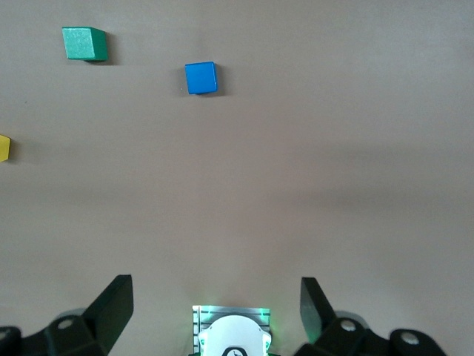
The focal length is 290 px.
**Question:** If a detector's box for the yellow block @ (4, 140) landed squarely on the blue block @ (201, 76), is the box displaced to the left or right of where it belongs?
**Answer:** right

**Question:** To move the yellow block @ (4, 140) away from the middle of the image, do I slide it left or right?
**Answer:** left

